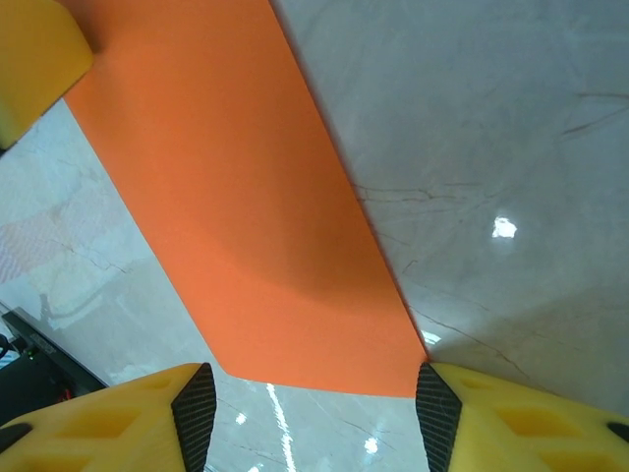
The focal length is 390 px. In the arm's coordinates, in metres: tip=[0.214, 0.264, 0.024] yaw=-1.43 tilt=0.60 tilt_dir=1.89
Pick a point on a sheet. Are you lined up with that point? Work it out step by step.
Sheet: pixel (246, 216)
Spot straight below the gripper: (349, 340)
Gap right in the image ≈ -0.032 m
Gap up in the image ≈ 0.028 m
Image right, in the arm's axes = (cos(yaw), sin(yaw)) = (cos(-1.43), sin(-1.43)) = (0.140, -0.990)
Image up, in the arm's axes = (-sin(yaw), cos(yaw)) = (0.990, 0.140)
Move = gap right · image right + gap up · image up = -0.032 · (0.140, -0.990) + 0.028 · (0.990, 0.140) = (0.023, 0.036) m
Target = tip + move = (0.214, 0.264) + (0.023, 0.036) = (0.237, 0.300) m
Distance to move = √(0.023² + 0.036²) = 0.043 m
Lined up (within 0.02 m)? 0.043 ≥ 0.02, so no
